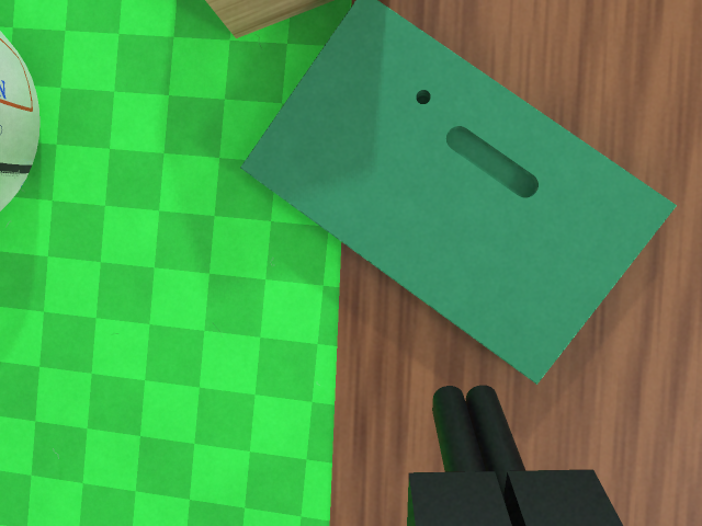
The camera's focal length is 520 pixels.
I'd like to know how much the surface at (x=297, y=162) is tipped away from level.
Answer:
0°
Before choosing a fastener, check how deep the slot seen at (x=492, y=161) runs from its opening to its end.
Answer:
0.5cm
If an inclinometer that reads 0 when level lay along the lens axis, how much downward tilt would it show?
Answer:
84°
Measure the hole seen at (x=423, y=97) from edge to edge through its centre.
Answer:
0.6cm
